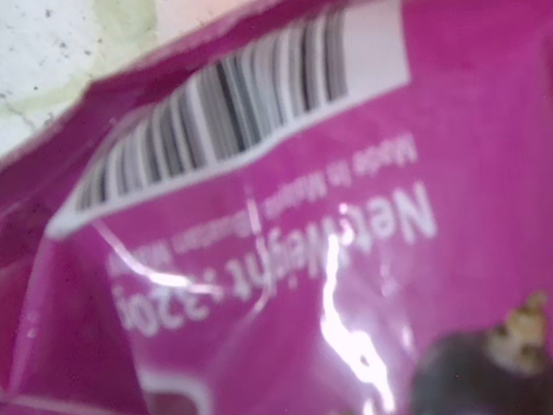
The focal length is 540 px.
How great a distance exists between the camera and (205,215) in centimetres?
6.6

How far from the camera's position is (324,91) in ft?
0.19

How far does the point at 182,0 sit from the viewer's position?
134 millimetres

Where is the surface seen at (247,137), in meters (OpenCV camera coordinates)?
(-0.003, -0.007, 0.063)

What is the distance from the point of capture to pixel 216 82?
0.07 meters

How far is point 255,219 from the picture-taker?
0.206ft

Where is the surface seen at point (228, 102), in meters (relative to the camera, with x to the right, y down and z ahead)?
(-0.005, -0.011, 0.065)

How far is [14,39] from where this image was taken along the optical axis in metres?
0.15

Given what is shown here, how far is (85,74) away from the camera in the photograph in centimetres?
14.6

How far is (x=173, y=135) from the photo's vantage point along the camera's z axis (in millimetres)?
69

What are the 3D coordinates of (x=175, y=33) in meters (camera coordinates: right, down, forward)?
(-0.022, -0.038, 0.137)

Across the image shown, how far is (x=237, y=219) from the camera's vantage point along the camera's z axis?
0.06m
